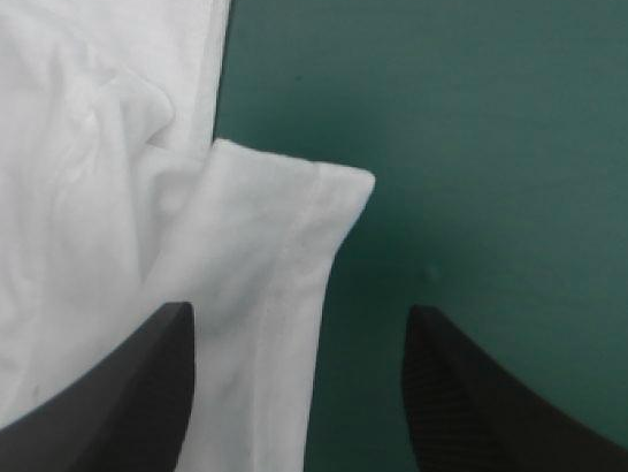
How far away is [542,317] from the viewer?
16.7 cm

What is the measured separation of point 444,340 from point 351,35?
92 mm

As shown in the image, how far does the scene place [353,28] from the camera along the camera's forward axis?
0.510 ft

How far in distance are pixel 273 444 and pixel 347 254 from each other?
0.06 meters

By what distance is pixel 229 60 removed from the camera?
0.16 meters

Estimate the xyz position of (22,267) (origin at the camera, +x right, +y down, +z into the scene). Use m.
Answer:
(-0.084, 0.009, 0.163)

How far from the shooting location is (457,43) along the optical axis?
0.509ft

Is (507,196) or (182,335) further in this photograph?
(507,196)

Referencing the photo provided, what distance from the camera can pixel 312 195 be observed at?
0.515 ft

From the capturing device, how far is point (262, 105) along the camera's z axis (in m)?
0.16

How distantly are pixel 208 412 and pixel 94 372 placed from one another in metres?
0.08

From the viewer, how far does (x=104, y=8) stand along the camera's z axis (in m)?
0.15

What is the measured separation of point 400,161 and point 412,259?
2.8 centimetres

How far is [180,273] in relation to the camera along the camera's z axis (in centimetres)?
15.0

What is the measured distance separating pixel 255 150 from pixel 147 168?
0.03m

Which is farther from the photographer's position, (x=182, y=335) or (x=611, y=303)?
(x=611, y=303)

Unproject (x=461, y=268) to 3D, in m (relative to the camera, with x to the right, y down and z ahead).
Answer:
(0.042, 0.009, 0.165)

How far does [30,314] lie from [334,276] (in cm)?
8.9

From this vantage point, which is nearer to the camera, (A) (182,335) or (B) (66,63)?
(A) (182,335)

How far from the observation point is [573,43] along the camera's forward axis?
155 mm

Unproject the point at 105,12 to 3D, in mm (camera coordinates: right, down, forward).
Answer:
(-58, -62, 153)
